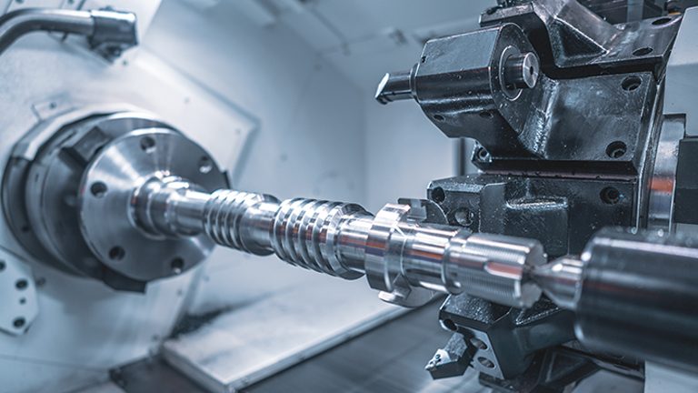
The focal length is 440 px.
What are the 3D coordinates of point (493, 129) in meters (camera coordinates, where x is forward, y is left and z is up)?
(0.59, -0.19, 0.09)

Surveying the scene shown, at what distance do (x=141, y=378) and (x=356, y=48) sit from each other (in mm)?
1359

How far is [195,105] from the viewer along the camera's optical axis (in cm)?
138

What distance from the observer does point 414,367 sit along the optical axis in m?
1.20

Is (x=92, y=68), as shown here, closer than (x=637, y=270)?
No

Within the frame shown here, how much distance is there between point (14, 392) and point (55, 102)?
2.33 feet

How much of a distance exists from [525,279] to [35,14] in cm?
112

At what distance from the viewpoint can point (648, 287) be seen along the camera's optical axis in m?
0.32

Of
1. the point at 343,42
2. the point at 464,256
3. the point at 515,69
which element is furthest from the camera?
the point at 343,42

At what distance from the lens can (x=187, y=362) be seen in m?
1.24

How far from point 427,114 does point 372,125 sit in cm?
140

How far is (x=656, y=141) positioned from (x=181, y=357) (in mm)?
1237

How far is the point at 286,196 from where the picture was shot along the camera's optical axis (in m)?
1.74

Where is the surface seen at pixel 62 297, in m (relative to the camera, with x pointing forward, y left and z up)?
(1.13, 0.73, -0.26)

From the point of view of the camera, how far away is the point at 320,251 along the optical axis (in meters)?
0.58

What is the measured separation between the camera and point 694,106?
51 centimetres

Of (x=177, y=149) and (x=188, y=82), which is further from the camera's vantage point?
(x=188, y=82)

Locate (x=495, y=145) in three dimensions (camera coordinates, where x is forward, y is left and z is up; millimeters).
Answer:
(624, -206, 72)

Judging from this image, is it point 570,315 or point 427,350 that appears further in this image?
point 427,350

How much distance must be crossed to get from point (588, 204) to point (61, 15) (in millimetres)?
1134

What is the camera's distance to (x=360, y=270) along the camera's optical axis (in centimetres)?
57

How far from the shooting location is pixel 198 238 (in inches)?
43.9

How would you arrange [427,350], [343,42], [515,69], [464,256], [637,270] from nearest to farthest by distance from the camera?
[637,270] < [464,256] < [515,69] < [427,350] < [343,42]
